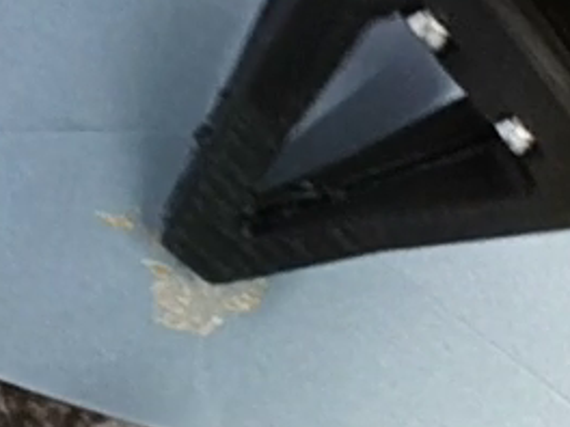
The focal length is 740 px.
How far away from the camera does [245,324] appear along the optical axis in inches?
5.54

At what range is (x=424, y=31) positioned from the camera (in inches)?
3.66

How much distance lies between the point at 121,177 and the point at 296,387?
53 mm

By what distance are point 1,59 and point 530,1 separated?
10.4cm

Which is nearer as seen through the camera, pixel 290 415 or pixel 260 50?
pixel 260 50

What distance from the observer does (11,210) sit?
13.4 centimetres

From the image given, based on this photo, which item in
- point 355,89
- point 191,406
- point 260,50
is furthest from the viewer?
point 355,89

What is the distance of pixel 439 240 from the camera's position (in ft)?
0.393

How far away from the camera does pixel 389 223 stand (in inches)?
4.73

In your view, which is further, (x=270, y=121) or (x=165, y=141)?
(x=165, y=141)

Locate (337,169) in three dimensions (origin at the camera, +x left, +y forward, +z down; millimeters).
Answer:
(-10, 135, -8)

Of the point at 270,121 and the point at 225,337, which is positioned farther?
the point at 225,337

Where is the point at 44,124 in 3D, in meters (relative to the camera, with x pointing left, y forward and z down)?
(0.047, 0.140, -0.017)

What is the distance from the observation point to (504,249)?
0.526 feet

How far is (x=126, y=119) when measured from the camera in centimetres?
14.5

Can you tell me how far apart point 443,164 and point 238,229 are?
0.120ft

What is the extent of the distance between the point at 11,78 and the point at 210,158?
5.2 centimetres

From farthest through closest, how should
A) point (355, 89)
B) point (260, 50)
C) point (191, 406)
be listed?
point (355, 89)
point (191, 406)
point (260, 50)

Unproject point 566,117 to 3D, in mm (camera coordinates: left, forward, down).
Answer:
(-38, 95, -12)

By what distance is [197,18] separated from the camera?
0.510 ft

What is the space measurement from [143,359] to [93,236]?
0.082ft

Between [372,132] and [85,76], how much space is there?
0.063 metres

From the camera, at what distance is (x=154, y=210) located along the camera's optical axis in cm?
14.2
